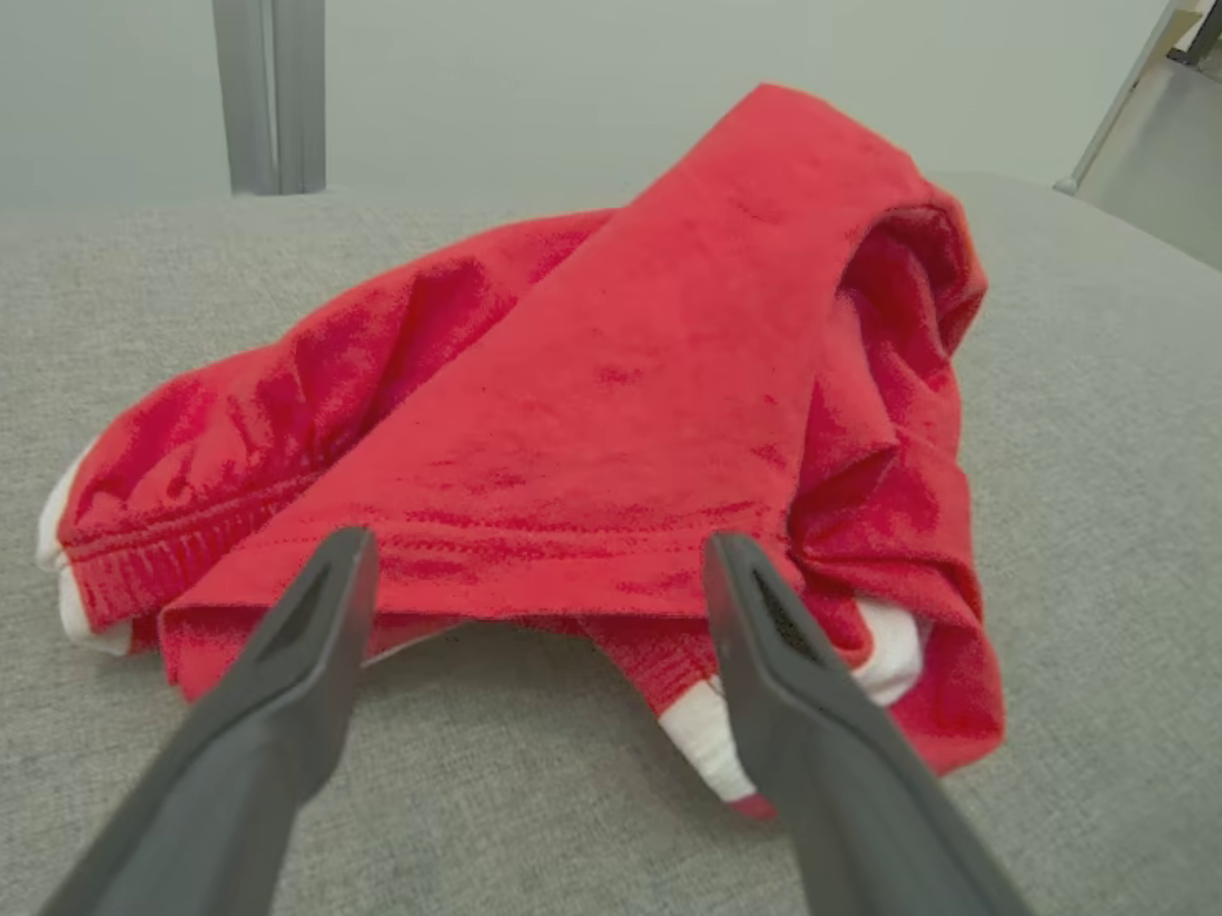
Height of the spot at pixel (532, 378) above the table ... 6.5 cm
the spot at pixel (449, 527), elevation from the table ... 4.9 cm
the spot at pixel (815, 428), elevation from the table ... 7.1 cm
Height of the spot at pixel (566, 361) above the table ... 6.8 cm
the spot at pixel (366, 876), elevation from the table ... 0.0 cm
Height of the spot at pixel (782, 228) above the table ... 9.2 cm
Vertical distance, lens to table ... 15.8 cm
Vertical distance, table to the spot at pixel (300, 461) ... 4.2 cm
